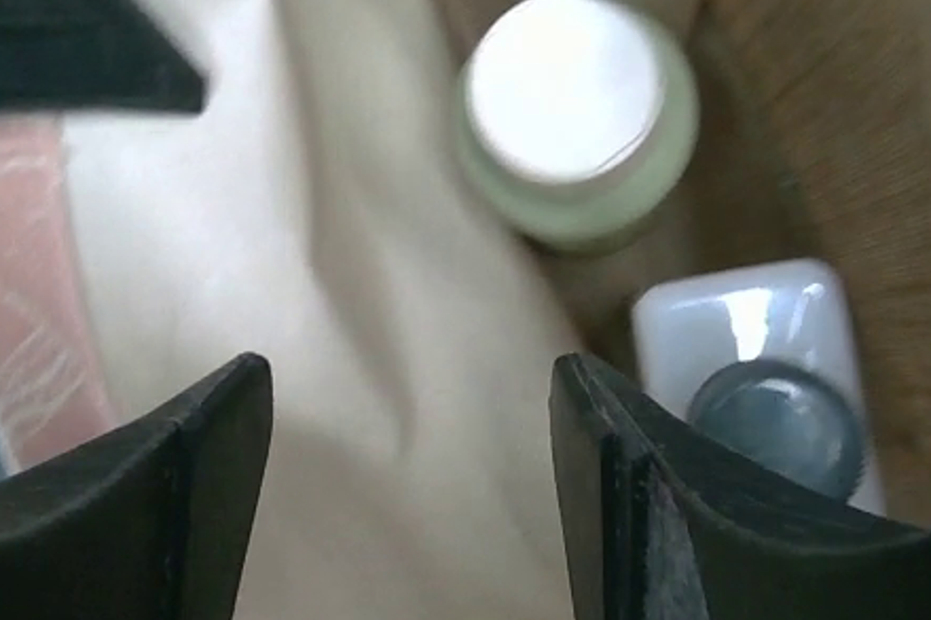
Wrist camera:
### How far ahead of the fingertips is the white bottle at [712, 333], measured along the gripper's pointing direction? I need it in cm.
Roughly 2.8 centimetres.

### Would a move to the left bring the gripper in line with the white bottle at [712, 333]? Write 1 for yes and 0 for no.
0

